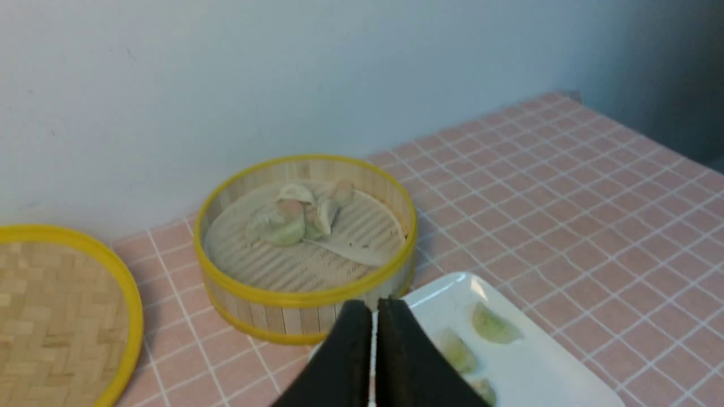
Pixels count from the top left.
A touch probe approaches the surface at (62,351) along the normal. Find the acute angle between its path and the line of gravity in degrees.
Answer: 13°
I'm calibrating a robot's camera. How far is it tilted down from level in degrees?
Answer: 39°
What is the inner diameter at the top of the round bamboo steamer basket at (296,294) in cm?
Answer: 25 cm
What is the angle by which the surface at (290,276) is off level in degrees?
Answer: 2°
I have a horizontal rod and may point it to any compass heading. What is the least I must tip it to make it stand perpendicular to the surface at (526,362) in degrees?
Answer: 89°
